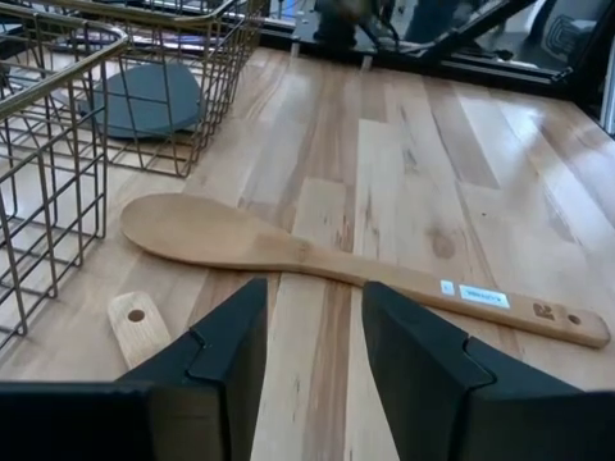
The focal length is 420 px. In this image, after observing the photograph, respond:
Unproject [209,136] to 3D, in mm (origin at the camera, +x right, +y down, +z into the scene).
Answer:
(-97, -93, 403)

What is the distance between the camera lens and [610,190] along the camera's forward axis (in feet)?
1.45

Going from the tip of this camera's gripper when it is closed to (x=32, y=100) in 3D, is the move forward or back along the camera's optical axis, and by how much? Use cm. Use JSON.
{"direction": "forward", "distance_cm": 3.0}

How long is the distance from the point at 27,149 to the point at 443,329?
367mm

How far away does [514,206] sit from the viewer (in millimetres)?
388

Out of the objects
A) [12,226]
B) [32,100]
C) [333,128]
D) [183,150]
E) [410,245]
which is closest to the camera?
[32,100]

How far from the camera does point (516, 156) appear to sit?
472 millimetres

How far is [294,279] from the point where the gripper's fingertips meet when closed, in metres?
0.16

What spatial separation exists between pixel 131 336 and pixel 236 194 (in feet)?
0.51

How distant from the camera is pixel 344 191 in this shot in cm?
36.4

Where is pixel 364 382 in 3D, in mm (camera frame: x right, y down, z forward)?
(30, 81, 221)

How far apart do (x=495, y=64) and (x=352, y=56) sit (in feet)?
0.73

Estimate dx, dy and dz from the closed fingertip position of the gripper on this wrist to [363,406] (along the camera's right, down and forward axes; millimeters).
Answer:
(25, 69, 101)

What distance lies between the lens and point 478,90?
641 mm

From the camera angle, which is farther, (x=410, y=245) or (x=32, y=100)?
(x=410, y=245)

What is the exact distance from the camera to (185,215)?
29.2cm

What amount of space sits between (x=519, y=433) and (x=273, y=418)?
0.17m

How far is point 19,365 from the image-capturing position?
0.628ft

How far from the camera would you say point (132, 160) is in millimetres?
348

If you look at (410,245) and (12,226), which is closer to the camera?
(12,226)

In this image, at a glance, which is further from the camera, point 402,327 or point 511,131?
point 511,131

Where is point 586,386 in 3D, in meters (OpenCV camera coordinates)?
(0.159, 0.089, 0.245)

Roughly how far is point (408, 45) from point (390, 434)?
1.981 ft

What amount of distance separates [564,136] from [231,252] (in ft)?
1.57

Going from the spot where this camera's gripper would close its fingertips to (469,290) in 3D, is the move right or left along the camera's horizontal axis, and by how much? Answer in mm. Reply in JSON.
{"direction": "right", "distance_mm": 102}

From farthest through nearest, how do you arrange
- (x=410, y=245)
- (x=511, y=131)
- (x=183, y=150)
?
(x=511, y=131) → (x=183, y=150) → (x=410, y=245)

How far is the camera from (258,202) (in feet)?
1.08
